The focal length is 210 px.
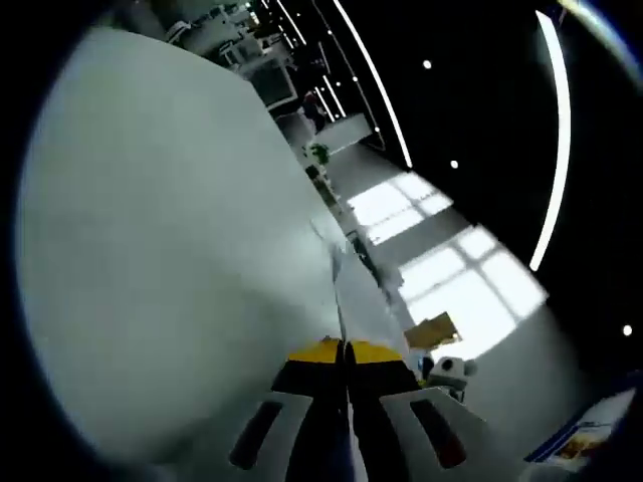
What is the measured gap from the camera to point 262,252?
0.182m

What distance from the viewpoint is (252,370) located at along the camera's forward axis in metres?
0.093

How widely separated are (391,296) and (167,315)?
290.9cm

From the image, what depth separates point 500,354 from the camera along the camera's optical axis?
1655 millimetres

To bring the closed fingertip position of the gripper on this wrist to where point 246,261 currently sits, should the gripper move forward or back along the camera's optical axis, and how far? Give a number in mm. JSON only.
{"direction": "forward", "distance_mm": 25}

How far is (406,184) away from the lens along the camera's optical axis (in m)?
4.461

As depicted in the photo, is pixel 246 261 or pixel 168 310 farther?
pixel 246 261

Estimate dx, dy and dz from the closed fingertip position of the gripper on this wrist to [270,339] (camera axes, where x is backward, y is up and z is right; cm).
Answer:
(0.0, -1.5, -4.4)

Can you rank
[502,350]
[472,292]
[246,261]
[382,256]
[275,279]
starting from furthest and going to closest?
1. [382,256]
2. [472,292]
3. [502,350]
4. [275,279]
5. [246,261]

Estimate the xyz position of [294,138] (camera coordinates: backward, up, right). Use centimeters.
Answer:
(-213.0, 116.2, -50.8)

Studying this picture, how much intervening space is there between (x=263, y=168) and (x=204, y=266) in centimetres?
25.6

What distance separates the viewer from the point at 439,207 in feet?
11.807

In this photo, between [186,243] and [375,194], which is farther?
[375,194]

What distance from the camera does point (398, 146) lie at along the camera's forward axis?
514.2cm

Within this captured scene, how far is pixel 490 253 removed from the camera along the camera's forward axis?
2.574 meters

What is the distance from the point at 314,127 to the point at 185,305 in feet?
8.743

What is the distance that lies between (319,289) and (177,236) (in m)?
0.221

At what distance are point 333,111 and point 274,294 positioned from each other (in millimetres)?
7719

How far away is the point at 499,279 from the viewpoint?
2.265m

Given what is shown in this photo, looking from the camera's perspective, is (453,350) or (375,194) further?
(375,194)

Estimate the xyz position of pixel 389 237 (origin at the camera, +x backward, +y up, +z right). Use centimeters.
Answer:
(-363.5, 7.9, 85.4)

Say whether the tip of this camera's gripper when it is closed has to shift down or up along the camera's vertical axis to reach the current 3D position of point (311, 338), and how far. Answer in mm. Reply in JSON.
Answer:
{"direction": "down", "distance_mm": 39}

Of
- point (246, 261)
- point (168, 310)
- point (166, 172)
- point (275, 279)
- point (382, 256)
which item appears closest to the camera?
point (168, 310)

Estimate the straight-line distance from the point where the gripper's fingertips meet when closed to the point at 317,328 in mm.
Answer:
95

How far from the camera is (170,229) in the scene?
85 mm

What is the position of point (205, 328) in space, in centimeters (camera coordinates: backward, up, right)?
(-8.0, -4.1, -6.4)
